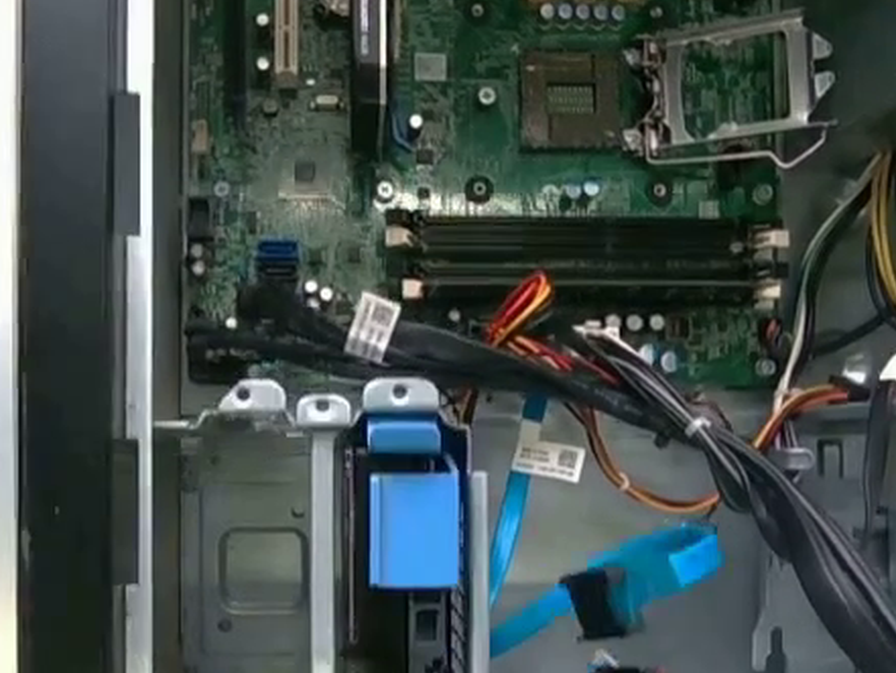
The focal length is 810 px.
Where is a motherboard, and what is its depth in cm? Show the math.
Position in the image: (421, 106)
Endpoints: (187, 160), (773, 160)
Size in pixels = 773 - 187 = 586 px
Physical size ≈ 24.1 cm
Distance = focal length · physical size / size in pixels = 810 · 24.1 / 586 = 33.3 cm
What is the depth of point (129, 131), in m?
0.177
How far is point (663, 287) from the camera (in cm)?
30.9
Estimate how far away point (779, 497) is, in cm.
25.4
